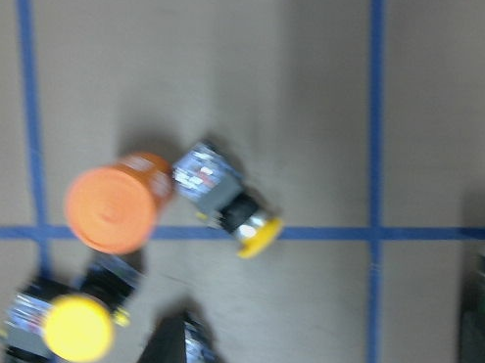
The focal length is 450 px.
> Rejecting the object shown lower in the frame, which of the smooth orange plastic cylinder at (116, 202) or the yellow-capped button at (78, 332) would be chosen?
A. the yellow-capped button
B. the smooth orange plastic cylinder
B. the smooth orange plastic cylinder
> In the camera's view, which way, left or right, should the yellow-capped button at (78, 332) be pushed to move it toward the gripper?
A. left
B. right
B. right
